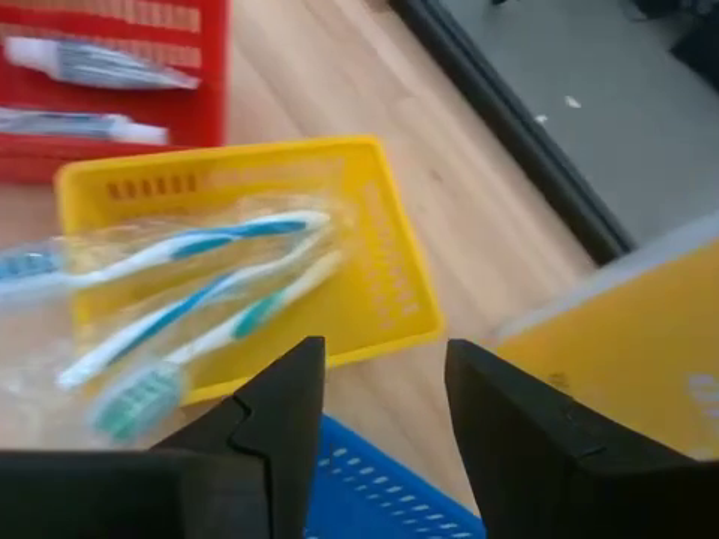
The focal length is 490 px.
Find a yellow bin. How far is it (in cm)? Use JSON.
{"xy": [375, 315], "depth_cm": 27.1}
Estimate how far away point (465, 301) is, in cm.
29.9
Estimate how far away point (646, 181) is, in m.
1.65
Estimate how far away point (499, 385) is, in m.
0.08
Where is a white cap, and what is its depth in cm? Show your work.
Pixel: (29, 51)
Edge pixels: (5, 53), (56, 53)
Apparent span = 56 - 5 = 51 px
Physical span ≈ 3.0 cm
Distance from the camera = focal length · physical span / apparent span = 490 · 3.0 / 51 = 28.8 cm
